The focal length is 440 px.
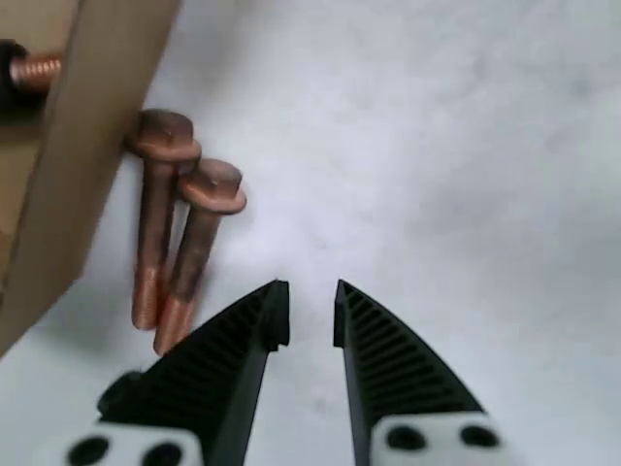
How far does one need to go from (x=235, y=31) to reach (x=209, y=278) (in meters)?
0.08

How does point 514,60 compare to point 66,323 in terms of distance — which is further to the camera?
point 66,323

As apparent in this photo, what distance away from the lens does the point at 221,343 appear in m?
0.10

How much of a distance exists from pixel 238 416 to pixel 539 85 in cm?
12.2

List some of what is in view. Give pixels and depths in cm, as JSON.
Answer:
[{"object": "cardboard box", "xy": [87, 145], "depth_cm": 11.0}]

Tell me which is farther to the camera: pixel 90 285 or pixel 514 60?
pixel 90 285

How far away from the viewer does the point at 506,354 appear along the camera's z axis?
6.53 inches

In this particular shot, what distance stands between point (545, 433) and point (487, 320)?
6.4 cm

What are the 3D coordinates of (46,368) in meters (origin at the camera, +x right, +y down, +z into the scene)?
(-0.103, 0.052, 0.170)

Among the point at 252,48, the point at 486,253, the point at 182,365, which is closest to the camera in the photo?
the point at 182,365

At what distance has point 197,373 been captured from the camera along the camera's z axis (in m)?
0.10

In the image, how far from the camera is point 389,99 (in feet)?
0.43

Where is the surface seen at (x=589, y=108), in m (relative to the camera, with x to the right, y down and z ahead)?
(0.084, -0.038, 0.132)

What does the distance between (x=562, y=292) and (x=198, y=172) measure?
0.428 ft

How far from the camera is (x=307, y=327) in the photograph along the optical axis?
16.2 cm

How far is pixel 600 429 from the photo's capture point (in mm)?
181

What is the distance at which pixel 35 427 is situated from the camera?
18.2 centimetres

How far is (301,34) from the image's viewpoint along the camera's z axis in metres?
0.13
